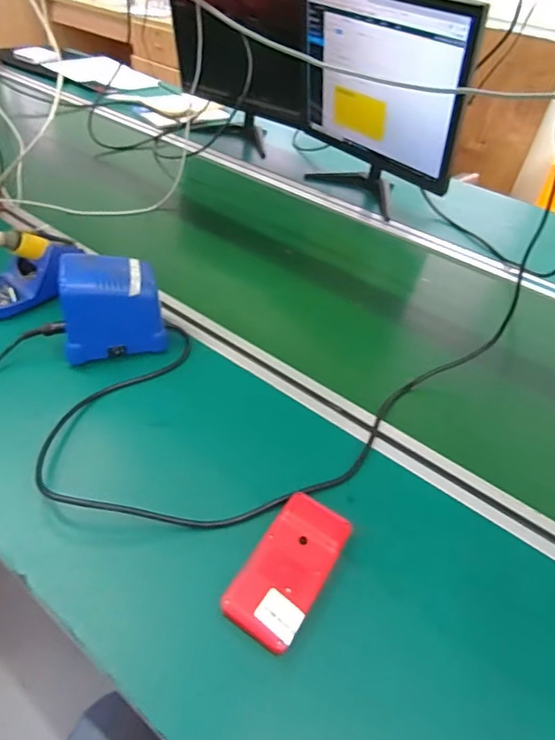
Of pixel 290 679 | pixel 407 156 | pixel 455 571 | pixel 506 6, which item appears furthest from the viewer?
pixel 506 6

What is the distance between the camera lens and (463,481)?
0.52 metres

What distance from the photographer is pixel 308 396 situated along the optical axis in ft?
1.95

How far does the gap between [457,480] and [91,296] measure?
17.12 inches

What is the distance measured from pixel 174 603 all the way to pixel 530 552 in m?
0.33

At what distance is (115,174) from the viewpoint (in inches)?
43.29

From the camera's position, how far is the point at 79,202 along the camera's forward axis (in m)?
1.12

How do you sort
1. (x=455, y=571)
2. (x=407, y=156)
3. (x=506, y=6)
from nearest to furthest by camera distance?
1. (x=455, y=571)
2. (x=407, y=156)
3. (x=506, y=6)

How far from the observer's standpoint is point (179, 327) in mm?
641

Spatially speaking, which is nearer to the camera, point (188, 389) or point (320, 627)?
point (320, 627)

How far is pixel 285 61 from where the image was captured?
1.09m

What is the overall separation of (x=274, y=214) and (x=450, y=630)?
0.86 meters

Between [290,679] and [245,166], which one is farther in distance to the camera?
[245,166]

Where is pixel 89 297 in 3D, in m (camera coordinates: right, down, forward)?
(-0.206, -0.082, 0.534)

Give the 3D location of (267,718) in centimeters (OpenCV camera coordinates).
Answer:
(-0.7, 24.5, 38.6)

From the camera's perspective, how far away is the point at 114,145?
104.5 cm

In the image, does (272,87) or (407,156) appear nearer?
(407,156)

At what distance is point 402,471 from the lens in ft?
1.71

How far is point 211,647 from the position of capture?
1.370ft

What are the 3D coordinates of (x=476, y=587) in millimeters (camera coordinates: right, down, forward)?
(177, 188, 459)

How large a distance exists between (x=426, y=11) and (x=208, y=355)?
1.987 ft

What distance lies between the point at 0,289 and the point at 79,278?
203mm

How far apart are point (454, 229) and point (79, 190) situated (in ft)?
2.77
